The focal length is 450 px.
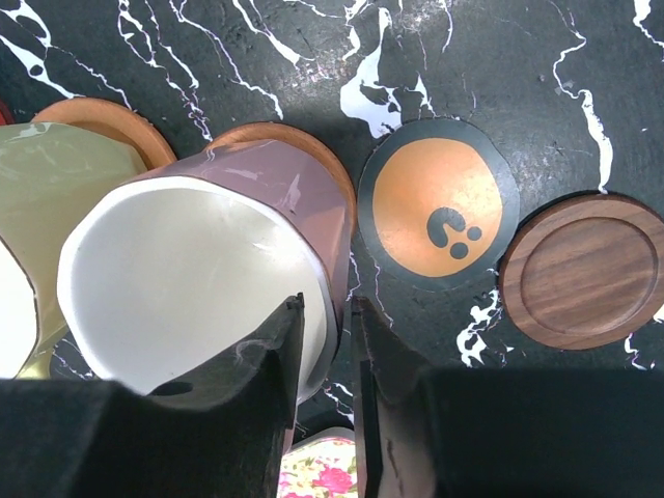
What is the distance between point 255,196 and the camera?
11.8 centimetres

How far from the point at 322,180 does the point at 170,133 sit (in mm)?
98

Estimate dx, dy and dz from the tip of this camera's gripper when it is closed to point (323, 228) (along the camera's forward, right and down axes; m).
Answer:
(-0.012, 0.000, -0.025)

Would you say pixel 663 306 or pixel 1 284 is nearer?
pixel 1 284

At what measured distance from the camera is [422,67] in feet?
0.679

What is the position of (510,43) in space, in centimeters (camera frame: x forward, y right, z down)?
(19.9, 8.0, -9.2)

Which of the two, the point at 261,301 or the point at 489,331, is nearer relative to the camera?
the point at 261,301

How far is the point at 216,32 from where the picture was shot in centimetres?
21.1

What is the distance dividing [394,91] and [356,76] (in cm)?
2.0

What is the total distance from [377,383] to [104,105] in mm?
211

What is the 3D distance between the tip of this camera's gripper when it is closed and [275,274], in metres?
0.055

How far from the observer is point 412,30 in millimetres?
201

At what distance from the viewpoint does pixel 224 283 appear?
0.187 metres

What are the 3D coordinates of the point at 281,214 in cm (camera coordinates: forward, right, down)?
(11.8, -1.3, -0.9)

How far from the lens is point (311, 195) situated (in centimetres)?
15.3

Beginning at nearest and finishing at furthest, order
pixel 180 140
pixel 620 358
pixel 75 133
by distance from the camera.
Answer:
pixel 75 133
pixel 180 140
pixel 620 358

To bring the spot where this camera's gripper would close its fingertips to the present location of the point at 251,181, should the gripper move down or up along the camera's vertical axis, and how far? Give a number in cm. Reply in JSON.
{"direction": "up", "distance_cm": 3.8}

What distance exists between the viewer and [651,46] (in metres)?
0.193

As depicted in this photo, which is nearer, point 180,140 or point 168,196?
point 168,196

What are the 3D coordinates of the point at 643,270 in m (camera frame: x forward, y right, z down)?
(0.226, 0.162, 0.011)

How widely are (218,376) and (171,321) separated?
91mm

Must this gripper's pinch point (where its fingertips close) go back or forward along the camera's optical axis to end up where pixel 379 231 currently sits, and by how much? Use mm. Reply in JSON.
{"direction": "forward", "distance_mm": 90}

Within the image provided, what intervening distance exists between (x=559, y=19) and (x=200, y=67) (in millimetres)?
165

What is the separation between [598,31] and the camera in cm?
19.3

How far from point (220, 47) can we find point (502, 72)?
13.2 cm

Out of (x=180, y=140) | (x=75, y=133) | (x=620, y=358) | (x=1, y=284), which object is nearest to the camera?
(x=1, y=284)

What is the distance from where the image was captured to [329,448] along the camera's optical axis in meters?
0.302
